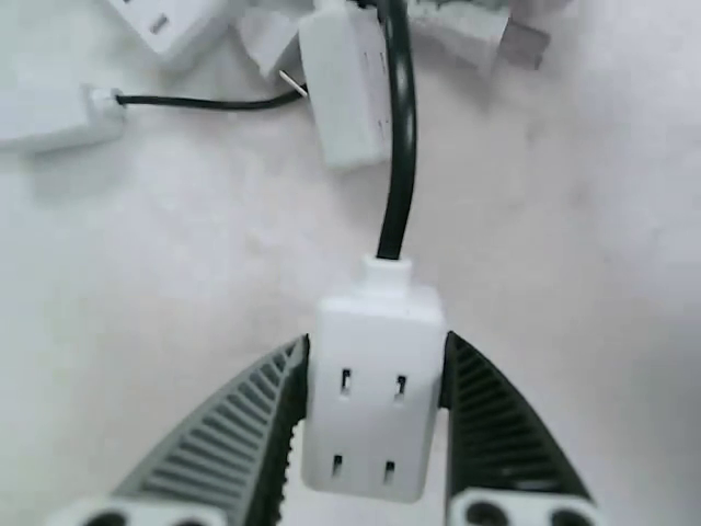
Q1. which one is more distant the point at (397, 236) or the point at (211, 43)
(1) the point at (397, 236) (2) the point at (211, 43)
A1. (2)

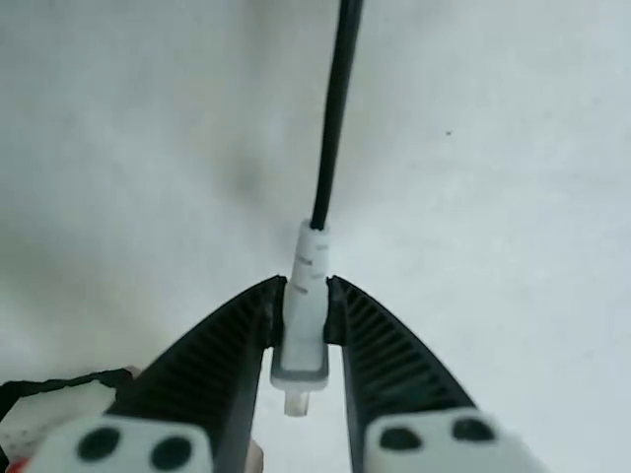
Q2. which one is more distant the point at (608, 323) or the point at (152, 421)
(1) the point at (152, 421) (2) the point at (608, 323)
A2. (2)

